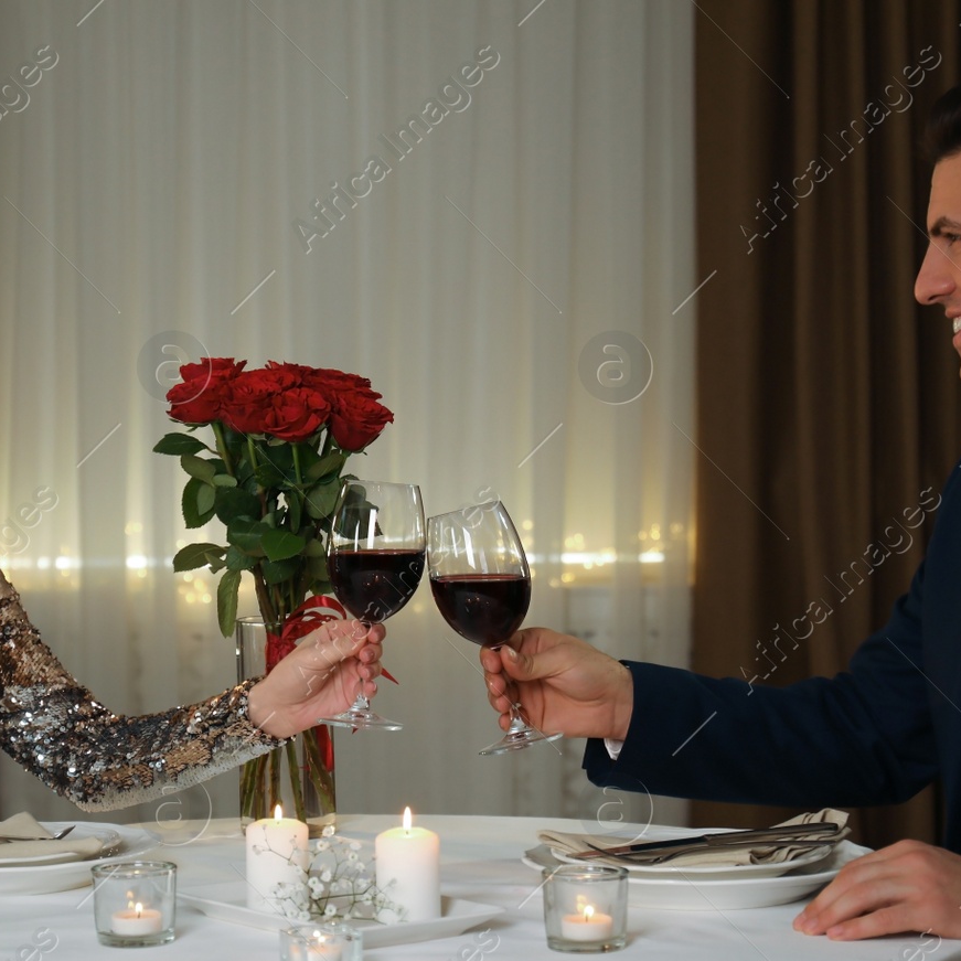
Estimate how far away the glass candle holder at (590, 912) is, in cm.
125.5
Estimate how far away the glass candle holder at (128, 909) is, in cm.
128.9
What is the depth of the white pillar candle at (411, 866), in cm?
134.2
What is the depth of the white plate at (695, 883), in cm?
139.2
